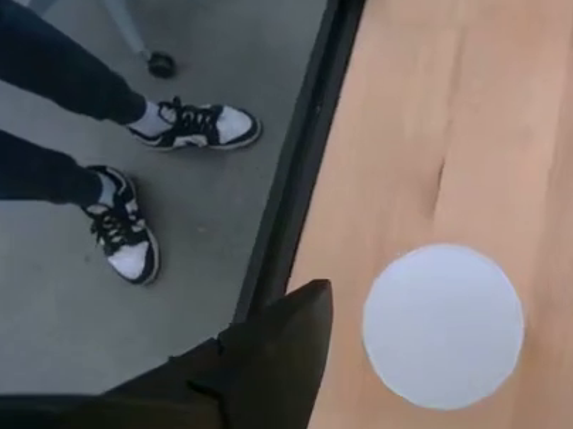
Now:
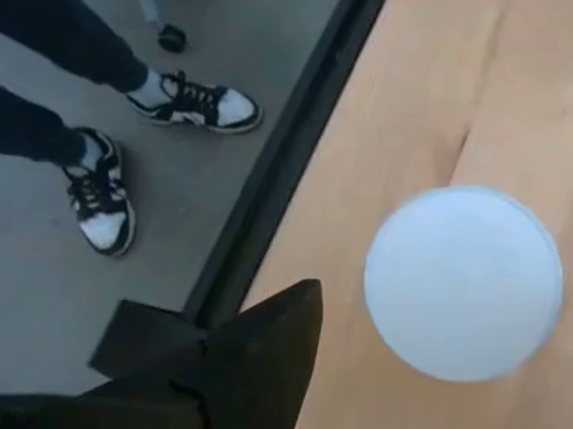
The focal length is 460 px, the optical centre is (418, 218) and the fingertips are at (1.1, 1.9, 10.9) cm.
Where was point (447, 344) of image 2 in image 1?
[435, 379]
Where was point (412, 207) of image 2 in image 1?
[398, 265]
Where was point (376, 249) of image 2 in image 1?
[372, 301]
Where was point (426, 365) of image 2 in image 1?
[417, 399]
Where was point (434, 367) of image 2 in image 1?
[425, 399]
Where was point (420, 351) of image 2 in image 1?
[413, 387]
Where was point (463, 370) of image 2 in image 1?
[451, 398]
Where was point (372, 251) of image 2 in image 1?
[369, 298]
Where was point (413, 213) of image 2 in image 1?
[400, 271]
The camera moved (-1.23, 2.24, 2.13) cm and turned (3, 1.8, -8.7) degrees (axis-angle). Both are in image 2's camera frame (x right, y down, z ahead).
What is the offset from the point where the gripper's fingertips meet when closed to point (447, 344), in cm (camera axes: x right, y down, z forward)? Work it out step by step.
In image 1: (435, 379)
Lens distortion: small
Without the rotation = (435, 379) rotated by (-3, -1.8, 8.7) degrees = (394, 406)
Parallax in y = 406 - 344 = 62 px
Pixels from centre = 406 - 218 = 188 px
Depth = (focal length · move down - pixels from centre · move ahead) / parallax = (460 · 2.24 - 188 · 2.13) / 62 = (1030.4 - 400.44) / 62 = 629.96 / 62 = 10.2 cm
Right of the camera = (x - centre x) · depth / focal length = (447 - 418) · 10.2 / 460 = 0.6 cm
Down from the camera = (y - centre y) · depth / focal length = (344 - 218) · 10.2 / 460 = 2.8 cm
Offset = (right, down, depth) - fingertips = (0.6, 2.8, 10.2) - (1.1, 1.9, 10.9) = (-0.5, 0.9, -0.7) cm
Between the fingers? yes
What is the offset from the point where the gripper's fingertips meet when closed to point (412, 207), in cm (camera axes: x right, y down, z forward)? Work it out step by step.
In image 1: (398, 265)
Lens distortion: small
Without the rotation = (398, 265) rotated by (-3, -1.8, 8.7) degrees = (375, 285)
Parallax in y = 285 - 207 = 78 px
Pixels from centre = 285 - 218 = 67 px
Depth = (focal length · move down - pixels from centre · move ahead) / parallax = (460 · 2.24 - 67 · 2.13) / 78 = (1030.4 - 142.71) / 78 = 887.69 / 78 = 11.4 cm
Right of the camera = (x - centre x) · depth / focal length = (412 - 418) · 11.4 / 460 = -0.1 cm
Down from the camera = (y - centre y) · depth / focal length = (207 - 218) · 11.4 / 460 = -0.3 cm
Offset = (right, down, depth) - fingertips = (-0.1, -0.3, 11.4) - (1.1, 1.9, 10.9) = (-1.2, -2.2, 0.5) cm
Between the fingers? no
